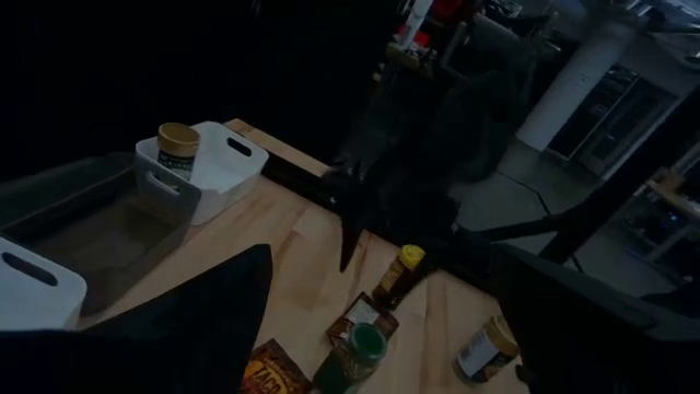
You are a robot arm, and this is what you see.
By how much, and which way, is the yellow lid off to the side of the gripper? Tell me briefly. Looks like 0.08 metres to the right.
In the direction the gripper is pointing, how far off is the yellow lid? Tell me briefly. It's 0.39 metres.
